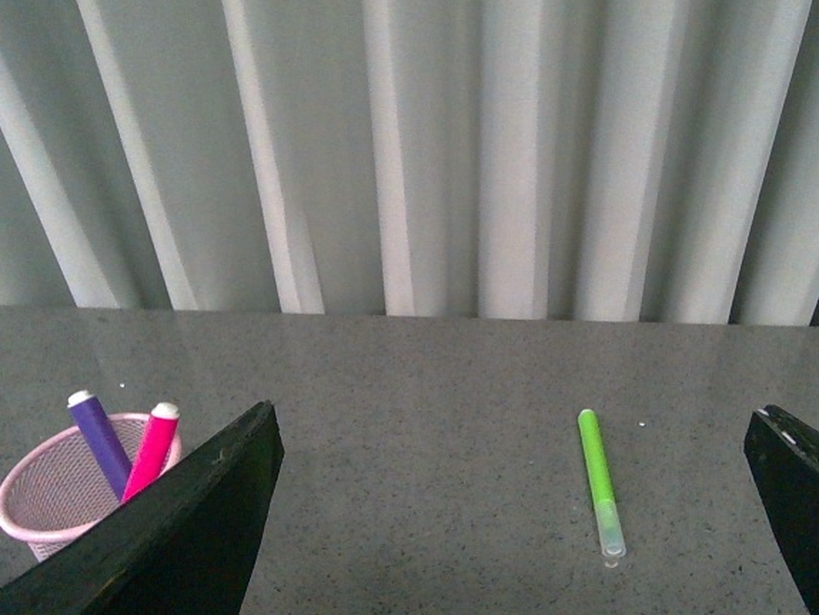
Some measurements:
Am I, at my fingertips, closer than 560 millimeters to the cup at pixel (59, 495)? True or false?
true
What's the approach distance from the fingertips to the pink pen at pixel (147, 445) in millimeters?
159 millimeters
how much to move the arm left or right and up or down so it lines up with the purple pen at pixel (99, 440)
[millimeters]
224 millimeters to the left, 176 millimeters down
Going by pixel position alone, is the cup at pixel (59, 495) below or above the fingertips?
below
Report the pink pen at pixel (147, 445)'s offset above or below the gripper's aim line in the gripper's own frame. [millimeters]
167 millimeters down
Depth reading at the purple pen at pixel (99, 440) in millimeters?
338 millimeters
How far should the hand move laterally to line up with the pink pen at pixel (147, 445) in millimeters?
186 millimeters to the left
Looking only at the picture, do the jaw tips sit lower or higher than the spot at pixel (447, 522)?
higher
